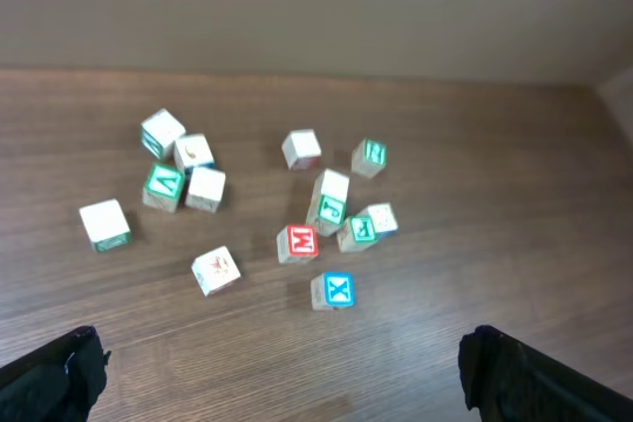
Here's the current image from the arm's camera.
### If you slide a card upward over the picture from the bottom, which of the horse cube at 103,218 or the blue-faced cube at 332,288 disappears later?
The horse cube.

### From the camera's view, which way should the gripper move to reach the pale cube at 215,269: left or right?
Left.

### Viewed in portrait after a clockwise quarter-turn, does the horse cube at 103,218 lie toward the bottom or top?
Top.

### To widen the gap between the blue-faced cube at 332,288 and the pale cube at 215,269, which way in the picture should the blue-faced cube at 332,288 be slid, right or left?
Right.

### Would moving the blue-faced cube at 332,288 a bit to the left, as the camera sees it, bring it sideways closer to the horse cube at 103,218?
Yes.

